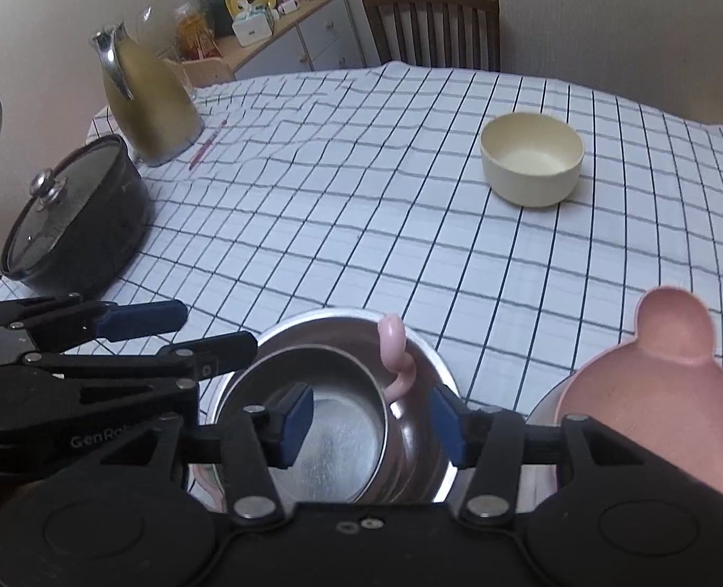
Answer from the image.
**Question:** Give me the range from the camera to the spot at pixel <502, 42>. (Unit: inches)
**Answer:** Approximately 39.3 inches.

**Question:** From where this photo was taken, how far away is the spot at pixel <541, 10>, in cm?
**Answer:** Approximately 84.7 centimeters.

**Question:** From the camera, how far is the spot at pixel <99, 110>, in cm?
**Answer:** Approximately 77.6 centimeters.

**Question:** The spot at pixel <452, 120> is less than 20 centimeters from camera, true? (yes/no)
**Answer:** No.

